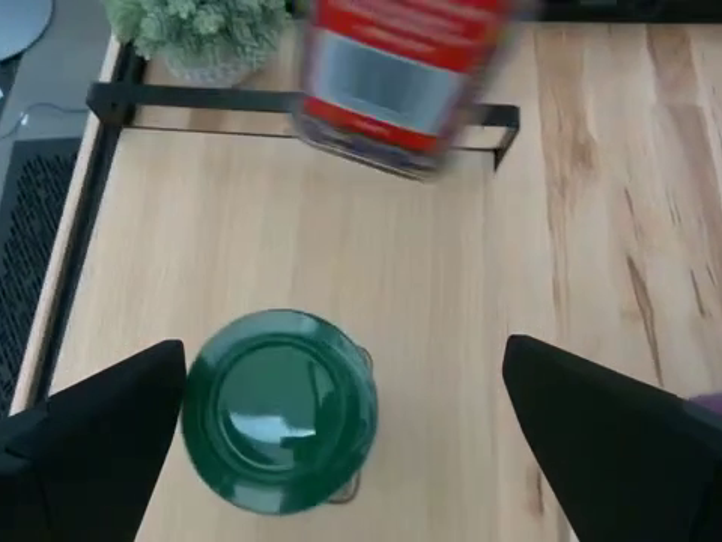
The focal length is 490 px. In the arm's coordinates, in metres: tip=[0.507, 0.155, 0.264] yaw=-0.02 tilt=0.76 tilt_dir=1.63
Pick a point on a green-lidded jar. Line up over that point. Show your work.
Green-lidded jar: at (279, 416)
Where the gripper would land: (352, 360)
Error right in the image ≈ -0.017 m
Error up in the image ≈ -0.012 m
Image right, in the arm's axes = (cos(yaw), sin(yaw)) = (cos(-0.02), sin(-0.02)) = (1.000, -0.020)
Image up, in the arm's axes = (-sin(yaw), cos(yaw)) = (0.020, 1.000)
Move = error right × image right + error up × image up = -0.017 × (1.000, -0.020) + (-0.012) × (0.020, 1.000) = (-0.017, -0.012) m
Goal = tip + move = (0.507, 0.155) + (-0.017, -0.012) = (0.490, 0.143) m
Distance to move = √((-0.017)² + (-0.012)²) = 0.021 m
Lined up before the move (within 0.02 m)? 0.021 ≥ 0.02, so no
